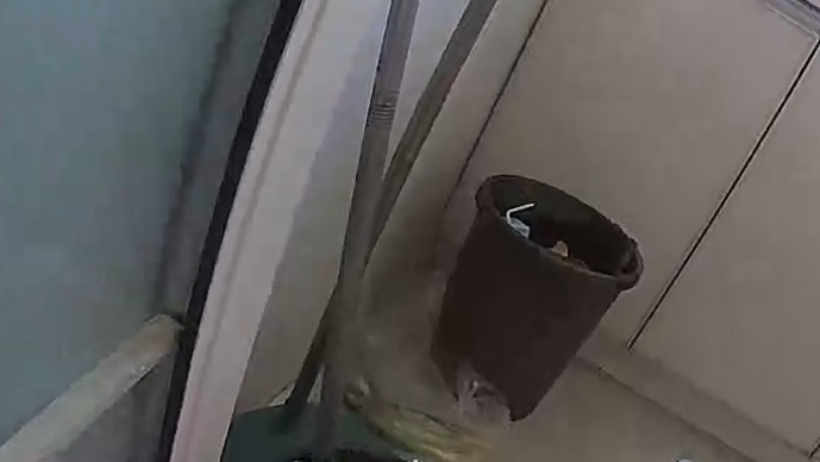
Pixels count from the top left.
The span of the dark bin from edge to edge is 215 millimeters.
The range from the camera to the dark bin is 991 millimeters.
